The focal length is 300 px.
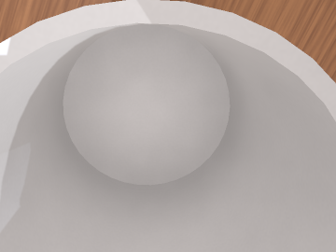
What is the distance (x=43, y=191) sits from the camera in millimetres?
91

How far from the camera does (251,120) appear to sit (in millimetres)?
101

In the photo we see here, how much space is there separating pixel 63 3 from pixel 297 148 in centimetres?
9.8

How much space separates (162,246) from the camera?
0.325 ft

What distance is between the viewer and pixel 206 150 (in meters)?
0.133

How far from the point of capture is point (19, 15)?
0.113m

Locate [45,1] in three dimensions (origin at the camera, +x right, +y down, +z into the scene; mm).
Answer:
(-47, -48, 112)

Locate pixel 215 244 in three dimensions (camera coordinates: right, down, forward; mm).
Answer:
(14, 35, 92)

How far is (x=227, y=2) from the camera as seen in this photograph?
11.7 centimetres

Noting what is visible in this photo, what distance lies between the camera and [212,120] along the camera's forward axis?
128 millimetres

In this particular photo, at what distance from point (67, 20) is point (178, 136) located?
0.095m

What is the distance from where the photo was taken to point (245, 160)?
0.341 feet

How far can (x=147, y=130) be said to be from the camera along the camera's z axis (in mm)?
128

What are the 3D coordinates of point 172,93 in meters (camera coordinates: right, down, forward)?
(0.002, -0.013, 0.123)
